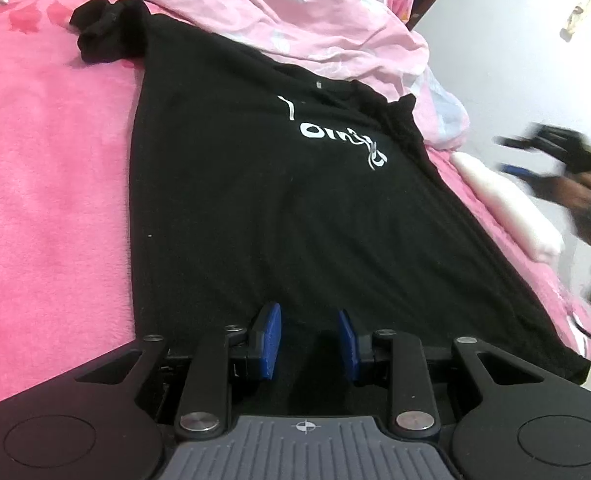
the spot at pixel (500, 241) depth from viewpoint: 541 mm
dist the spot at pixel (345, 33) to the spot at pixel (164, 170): 538 mm
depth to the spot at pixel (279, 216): 207 mm
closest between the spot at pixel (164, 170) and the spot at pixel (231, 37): the spot at pixel (164, 170)
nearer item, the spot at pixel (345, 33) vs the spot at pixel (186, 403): the spot at pixel (186, 403)
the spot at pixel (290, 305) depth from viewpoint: 165 mm
